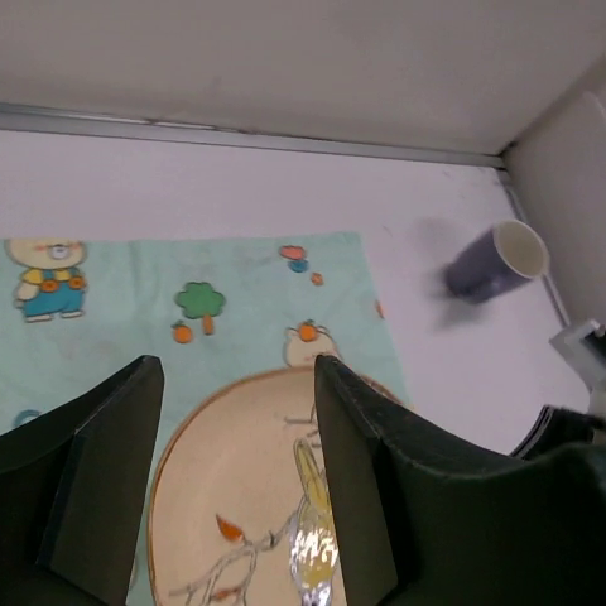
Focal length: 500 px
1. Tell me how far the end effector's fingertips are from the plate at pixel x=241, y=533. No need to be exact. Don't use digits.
nineteen centimetres
